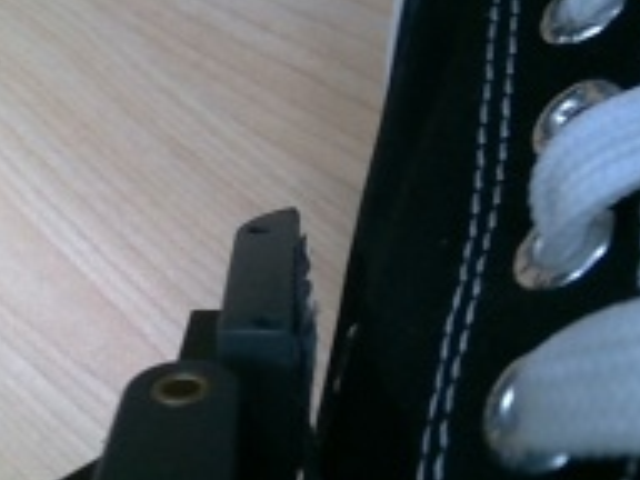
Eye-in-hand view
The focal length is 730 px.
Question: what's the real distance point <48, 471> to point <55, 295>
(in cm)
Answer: That's roughly 3.4 centimeters.

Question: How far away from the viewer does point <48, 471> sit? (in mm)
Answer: 138 millimeters, roughly.

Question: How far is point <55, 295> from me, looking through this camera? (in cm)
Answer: 14.3 centimeters from the camera.

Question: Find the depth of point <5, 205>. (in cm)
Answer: It's roughly 14.8 centimeters from the lens.

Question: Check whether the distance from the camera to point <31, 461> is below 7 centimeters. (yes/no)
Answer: no

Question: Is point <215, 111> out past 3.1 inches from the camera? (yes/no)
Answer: yes

